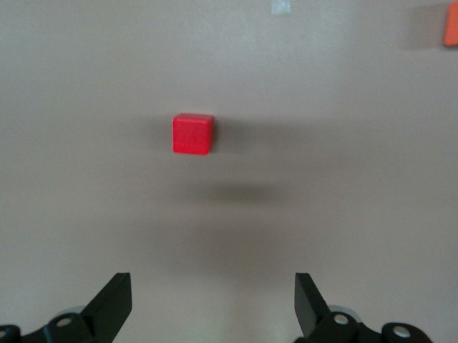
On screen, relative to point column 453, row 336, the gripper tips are higher.
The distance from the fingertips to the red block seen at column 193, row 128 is 0.240 m.
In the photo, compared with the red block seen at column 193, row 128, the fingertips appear lower.
